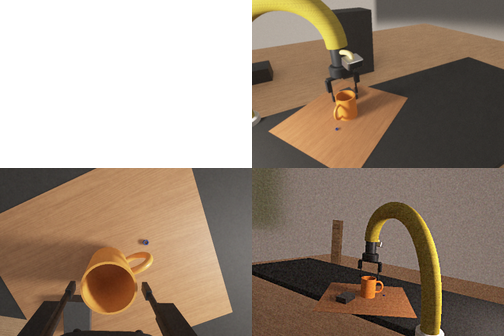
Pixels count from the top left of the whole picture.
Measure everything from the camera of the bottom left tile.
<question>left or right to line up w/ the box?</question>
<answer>From what I can see, left.</answer>
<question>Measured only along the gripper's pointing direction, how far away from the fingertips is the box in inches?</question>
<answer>About 2.2 in.</answer>
